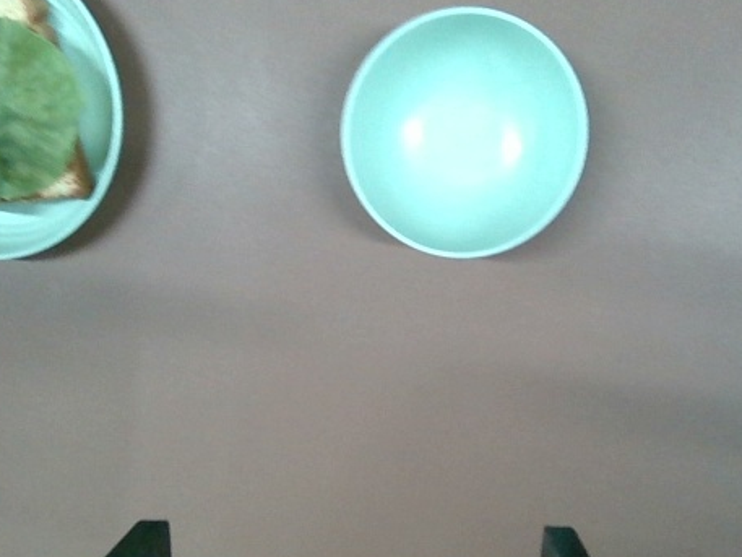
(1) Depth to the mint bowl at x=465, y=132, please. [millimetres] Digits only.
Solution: 390
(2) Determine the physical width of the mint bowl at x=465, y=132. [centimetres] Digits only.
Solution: 14
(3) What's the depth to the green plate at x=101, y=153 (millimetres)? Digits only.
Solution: 412
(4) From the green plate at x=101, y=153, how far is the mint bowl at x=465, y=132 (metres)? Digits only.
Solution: 0.24
